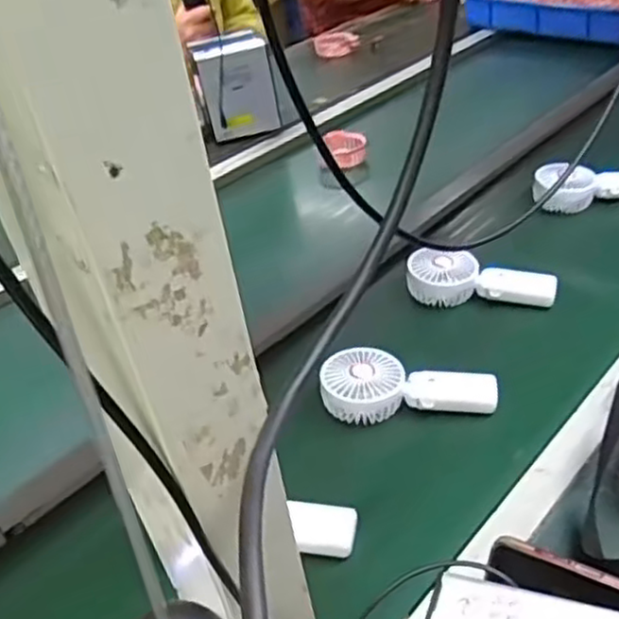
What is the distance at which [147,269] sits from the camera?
19.2 centimetres

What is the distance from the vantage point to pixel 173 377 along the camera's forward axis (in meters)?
0.21

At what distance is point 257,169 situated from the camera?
1.28m

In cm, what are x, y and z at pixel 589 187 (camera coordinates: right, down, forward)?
(39.8, -16.3, 101.8)

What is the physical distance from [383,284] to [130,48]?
74.0cm

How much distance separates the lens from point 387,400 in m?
0.72

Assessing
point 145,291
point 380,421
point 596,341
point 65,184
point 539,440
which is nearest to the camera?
point 65,184

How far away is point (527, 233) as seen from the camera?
1.02 metres

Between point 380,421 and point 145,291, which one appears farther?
point 380,421

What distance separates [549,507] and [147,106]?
53.0cm

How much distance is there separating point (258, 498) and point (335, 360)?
1.775 ft

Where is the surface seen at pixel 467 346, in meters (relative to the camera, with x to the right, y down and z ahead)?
(0.197, 0.051, 0.870)

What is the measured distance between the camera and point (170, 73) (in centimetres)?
18.3

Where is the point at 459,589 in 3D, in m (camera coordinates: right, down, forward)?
(0.088, 0.164, 0.386)

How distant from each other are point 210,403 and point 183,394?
0.039ft

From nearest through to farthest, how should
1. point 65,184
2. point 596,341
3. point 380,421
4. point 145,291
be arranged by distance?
point 65,184
point 145,291
point 380,421
point 596,341

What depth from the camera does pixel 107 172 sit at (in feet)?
0.58

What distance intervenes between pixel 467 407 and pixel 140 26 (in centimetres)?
59.6

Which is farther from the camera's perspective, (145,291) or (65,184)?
(145,291)

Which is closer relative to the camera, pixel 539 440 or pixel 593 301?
pixel 539 440

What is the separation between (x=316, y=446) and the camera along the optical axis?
0.75 metres

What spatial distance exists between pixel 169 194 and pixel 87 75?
0.03 meters

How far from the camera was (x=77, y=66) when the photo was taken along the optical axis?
0.17 m
